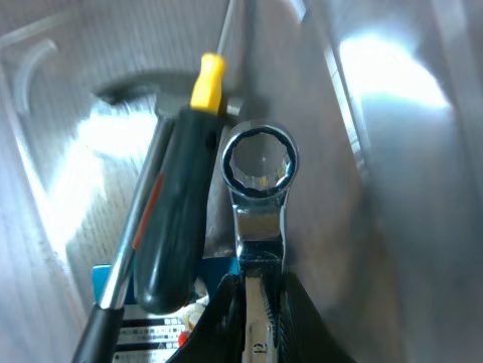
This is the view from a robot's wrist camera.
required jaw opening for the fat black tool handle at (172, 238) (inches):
0.8
